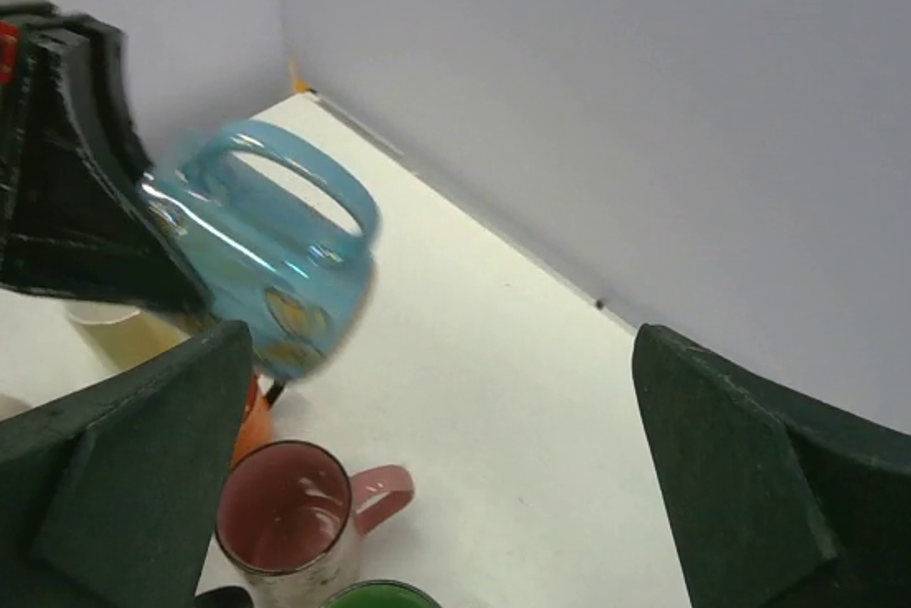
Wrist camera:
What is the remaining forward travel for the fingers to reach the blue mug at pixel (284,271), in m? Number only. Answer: 0.093
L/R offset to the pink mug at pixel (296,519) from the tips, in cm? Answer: 11.3 left
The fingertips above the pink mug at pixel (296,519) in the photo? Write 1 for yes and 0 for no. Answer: 1
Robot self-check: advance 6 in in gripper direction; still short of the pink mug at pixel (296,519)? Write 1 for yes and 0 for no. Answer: 0
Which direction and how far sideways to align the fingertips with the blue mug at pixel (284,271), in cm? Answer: 7.0 left
